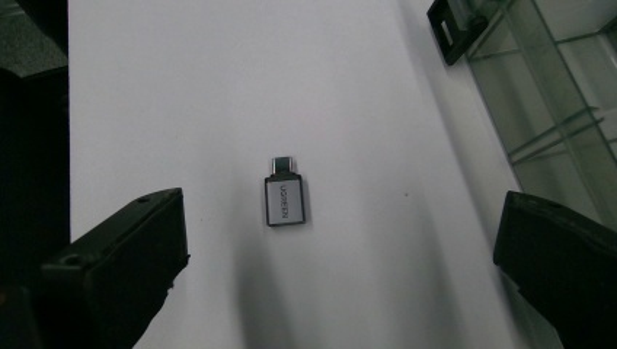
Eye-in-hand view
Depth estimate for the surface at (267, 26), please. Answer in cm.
14.8 cm.
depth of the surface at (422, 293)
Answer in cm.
11.5 cm.
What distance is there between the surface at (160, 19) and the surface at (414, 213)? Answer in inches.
5.7 in.
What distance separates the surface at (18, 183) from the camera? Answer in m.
0.164 m.
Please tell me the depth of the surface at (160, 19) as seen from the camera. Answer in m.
0.151 m.
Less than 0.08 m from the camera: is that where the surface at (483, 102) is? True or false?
False.
